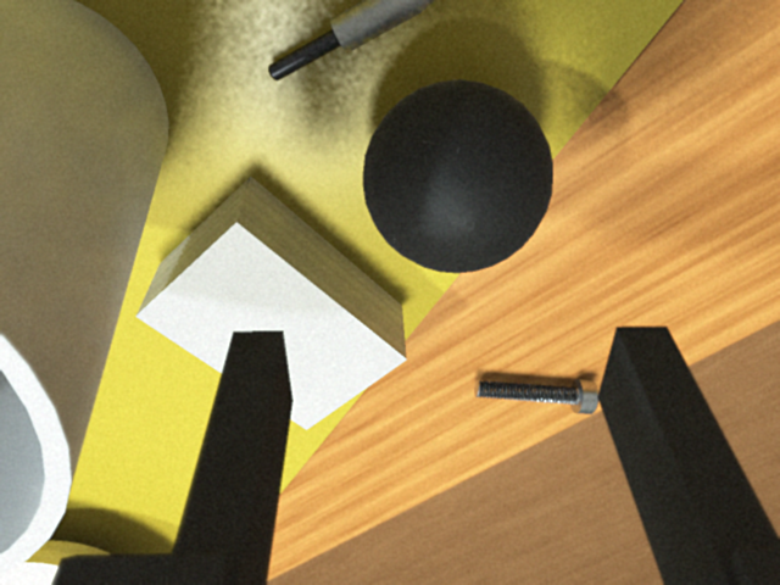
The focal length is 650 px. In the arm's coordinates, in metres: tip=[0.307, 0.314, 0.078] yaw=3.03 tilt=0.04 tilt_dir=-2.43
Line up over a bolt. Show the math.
Bolt: at (572, 394)
Going straight down, the gripper lands at: (430, 255)
Error right in the image ≈ 0.052 m
Error up in the image ≈ -0.079 m
Image right, in the arm's axes = (cos(yaw), sin(yaw)) = (cos(3.03), sin(3.03)) = (-0.994, 0.111)
Image up, in the arm's axes = (-sin(yaw), cos(yaw)) = (-0.111, -0.994)
Move = error right × image right + error up × image up = 0.052 × (-0.994, 0.111) + (-0.079) × (-0.111, -0.994) = (-0.043, 0.084) m
Goal = tip + move = (0.307, 0.314) + (-0.043, 0.084) = (0.264, 0.398) m
Distance to move = √((-0.043)² + 0.084²) = 0.094 m
Lined up to begin with (within 0.02 m)? 0.094 ≥ 0.02, so no
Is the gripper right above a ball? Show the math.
Ball: at (457, 176)
Going straight down, the gripper lands at: (430, 255)
Error right in the image ≈ 0.005 m
Error up in the image ≈ 0.019 m
Image right, in the arm's axes = (cos(yaw), sin(yaw)) = (cos(3.03), sin(3.03)) = (-0.994, 0.111)
Image up, in the arm's axes = (-sin(yaw), cos(yaw)) = (-0.111, -0.994)
Move = error right × image right + error up × image up = 0.005 × (-0.994, 0.111) + 0.019 × (-0.111, -0.994) = (-0.007, -0.018) m
Goal = tip + move = (0.307, 0.314) + (-0.007, -0.018) = (0.300, 0.296) m
Distance to move = √((-0.007)² + (-0.018)²) = 0.019 m
Lined up (within 0.02 m)? 0.019 < 0.02, so yes
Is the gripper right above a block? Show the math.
Block: at (277, 289)
Going straight down, the gripper lands at: (430, 255)
Error right in the image ≈ -0.036 m
Error up in the image ≈ -0.019 m
Image right, in the arm's axes = (cos(yaw), sin(yaw)) = (cos(3.03), sin(3.03)) = (-0.994, 0.111)
Image up, in the arm's axes = (-sin(yaw), cos(yaw)) = (-0.111, -0.994)
Move = error right × image right + error up × image up = -0.036 × (-0.994, 0.111) + (-0.019) × (-0.111, -0.994) = (0.038, 0.015) m
Goal = tip + move = (0.307, 0.314) + (0.038, 0.015) = (0.345, 0.329) m
Distance to move = √(0.038² + 0.015²) = 0.041 m
Lined up (within 0.02 m)? 0.041 ≥ 0.02, so no
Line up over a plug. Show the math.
Plug: at (350, 32)
Going straight down, the gripper lands at: (430, 255)
Error right in the image ≈ -0.016 m
Error up in the image ≈ 0.037 m
Image right, in the arm's axes = (cos(yaw), sin(yaw)) = (cos(3.03), sin(3.03)) = (-0.994, 0.111)
Image up, in the arm's axes = (-sin(yaw), cos(yaw)) = (-0.111, -0.994)
Move = error right × image right + error up × image up = -0.016 × (-0.994, 0.111) + 0.037 × (-0.111, -0.994) = (0.012, -0.039) m
Goal = tip + move = (0.307, 0.314) + (0.012, -0.039) = (0.319, 0.275) m
Distance to move = √(0.012² + (-0.039)²) = 0.041 m
Lined up to begin with (within 0.02 m)? 0.041 ≥ 0.02, so no
